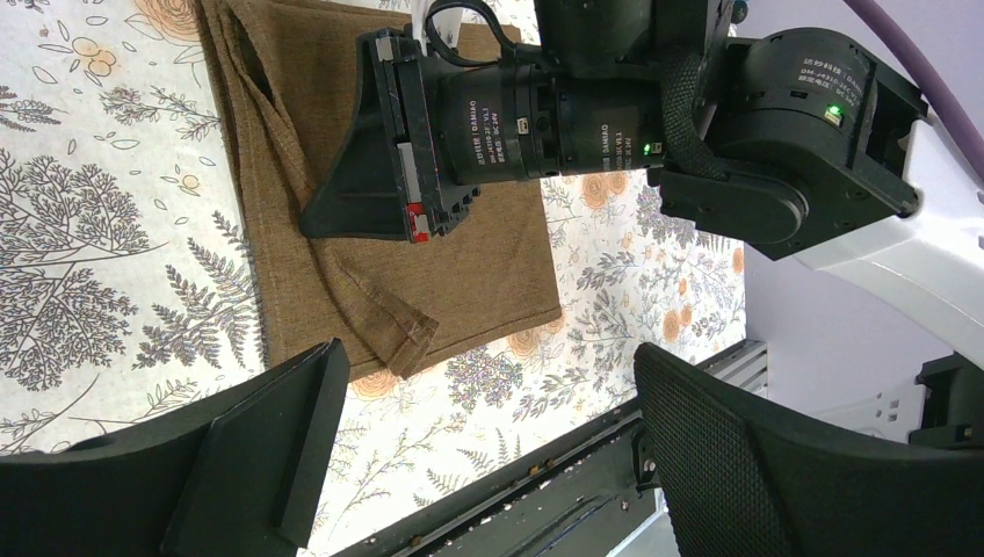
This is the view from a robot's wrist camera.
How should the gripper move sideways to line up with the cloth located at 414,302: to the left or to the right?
Left

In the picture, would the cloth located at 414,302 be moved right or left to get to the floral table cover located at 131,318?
Left

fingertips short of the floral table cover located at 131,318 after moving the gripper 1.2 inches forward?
Yes

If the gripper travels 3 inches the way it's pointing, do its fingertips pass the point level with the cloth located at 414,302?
No

